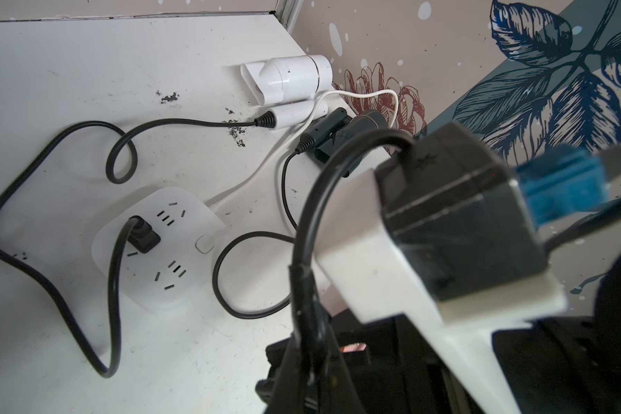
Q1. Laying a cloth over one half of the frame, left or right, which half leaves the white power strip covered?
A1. Left

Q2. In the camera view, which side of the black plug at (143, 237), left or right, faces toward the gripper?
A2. Right

